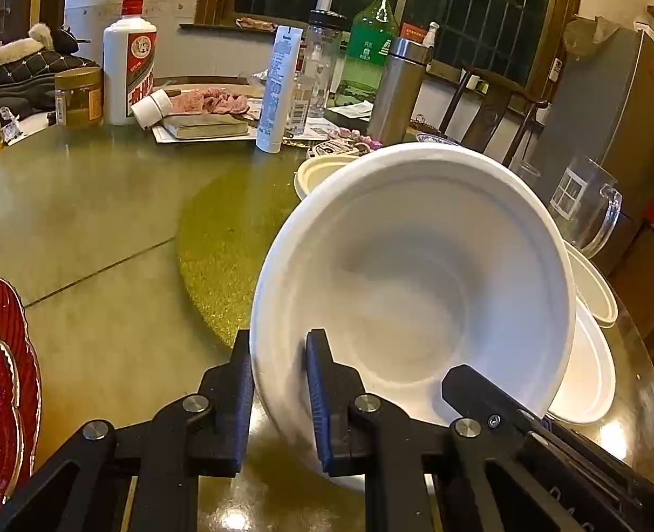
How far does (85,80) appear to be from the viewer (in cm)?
29.2

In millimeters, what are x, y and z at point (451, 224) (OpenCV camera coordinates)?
(55, -18, 139)

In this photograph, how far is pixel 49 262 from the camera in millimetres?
202

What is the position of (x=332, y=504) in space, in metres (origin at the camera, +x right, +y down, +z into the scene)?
(0.008, 0.132, 0.150)

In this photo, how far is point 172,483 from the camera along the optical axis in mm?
49

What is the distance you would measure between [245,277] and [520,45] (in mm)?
2086

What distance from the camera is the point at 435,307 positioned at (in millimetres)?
154

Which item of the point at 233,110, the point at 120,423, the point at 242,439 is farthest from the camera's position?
the point at 233,110

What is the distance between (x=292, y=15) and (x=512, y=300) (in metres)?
1.735

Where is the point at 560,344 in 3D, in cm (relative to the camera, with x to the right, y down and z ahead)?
(10.1, 3.4, 11.3)

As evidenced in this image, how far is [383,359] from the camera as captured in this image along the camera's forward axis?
5.94 inches

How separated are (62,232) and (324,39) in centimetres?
50.1

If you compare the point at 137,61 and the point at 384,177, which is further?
the point at 137,61

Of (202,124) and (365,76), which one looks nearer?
(202,124)

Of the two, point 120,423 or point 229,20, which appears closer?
point 120,423

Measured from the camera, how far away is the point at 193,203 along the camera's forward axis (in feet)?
0.928

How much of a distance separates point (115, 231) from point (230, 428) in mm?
253

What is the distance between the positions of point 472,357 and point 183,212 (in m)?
0.248

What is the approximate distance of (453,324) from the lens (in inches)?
6.05

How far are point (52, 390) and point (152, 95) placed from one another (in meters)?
0.372

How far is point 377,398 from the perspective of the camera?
8.2 centimetres

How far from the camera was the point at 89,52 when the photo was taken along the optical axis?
114.7 cm

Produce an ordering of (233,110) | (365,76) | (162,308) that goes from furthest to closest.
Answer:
(365,76) > (233,110) > (162,308)
